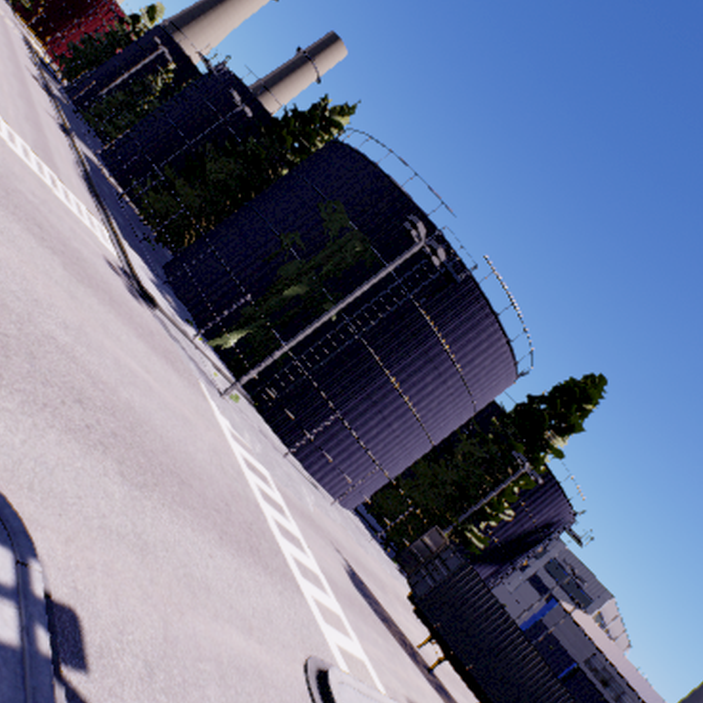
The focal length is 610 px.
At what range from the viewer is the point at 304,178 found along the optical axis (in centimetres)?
3259

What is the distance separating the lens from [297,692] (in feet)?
36.1

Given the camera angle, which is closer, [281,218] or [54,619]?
[54,619]

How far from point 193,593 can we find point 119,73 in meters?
63.9

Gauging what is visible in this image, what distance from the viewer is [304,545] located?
19.5m

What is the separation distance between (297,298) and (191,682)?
22359 millimetres

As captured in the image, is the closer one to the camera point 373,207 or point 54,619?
point 54,619

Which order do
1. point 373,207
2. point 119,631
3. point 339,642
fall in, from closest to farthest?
point 119,631, point 339,642, point 373,207

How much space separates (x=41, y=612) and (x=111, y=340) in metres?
10.4

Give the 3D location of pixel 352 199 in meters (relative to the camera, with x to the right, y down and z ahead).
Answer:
(0.01, -7.69, 30.44)

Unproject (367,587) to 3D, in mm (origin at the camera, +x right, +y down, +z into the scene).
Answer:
(595, 9220, 24536)

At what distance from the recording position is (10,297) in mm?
11177

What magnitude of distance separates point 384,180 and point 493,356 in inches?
419

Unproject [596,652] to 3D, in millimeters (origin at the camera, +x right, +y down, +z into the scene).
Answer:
(24673, 30226, 64239)

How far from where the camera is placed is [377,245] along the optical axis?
29.5 m

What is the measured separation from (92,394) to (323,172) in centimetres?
2324

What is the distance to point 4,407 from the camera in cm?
832

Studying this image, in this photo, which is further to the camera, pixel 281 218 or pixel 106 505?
pixel 281 218

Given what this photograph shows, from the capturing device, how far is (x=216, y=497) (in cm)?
1445

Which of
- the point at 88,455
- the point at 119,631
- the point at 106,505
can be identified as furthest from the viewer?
the point at 88,455

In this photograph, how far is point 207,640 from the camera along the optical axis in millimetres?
9206

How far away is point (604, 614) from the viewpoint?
82150mm

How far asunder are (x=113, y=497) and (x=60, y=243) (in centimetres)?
1057
